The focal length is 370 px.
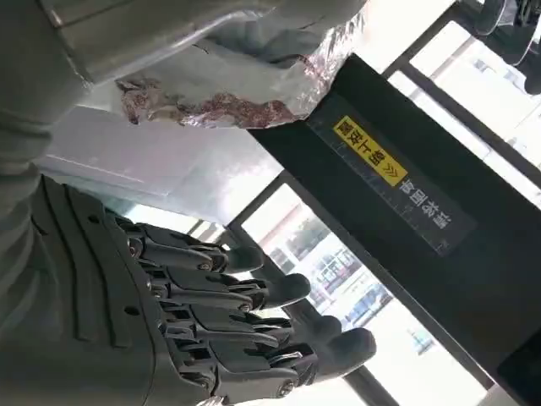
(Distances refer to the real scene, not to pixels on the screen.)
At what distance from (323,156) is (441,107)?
2838 mm

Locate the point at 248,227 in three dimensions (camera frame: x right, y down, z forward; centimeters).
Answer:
(-18.3, 21.0, 309.9)

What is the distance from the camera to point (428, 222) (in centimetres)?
37.0

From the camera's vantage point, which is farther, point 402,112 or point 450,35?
point 450,35

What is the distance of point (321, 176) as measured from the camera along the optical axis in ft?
1.344

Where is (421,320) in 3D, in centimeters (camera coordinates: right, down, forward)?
(111.8, 87.4, 263.4)

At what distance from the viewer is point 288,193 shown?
303.1 centimetres

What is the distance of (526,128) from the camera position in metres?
2.635

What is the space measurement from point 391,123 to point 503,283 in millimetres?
197

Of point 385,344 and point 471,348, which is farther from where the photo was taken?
point 385,344

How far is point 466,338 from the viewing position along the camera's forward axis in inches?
13.76

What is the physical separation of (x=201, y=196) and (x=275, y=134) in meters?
0.288

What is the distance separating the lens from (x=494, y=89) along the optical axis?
276.0 cm

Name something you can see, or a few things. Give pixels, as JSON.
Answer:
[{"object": "parcel", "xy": [253, 76]}]

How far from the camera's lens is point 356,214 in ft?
1.290

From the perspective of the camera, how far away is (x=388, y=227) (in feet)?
1.252

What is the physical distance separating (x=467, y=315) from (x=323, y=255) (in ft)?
8.462

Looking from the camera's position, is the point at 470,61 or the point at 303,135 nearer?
the point at 303,135
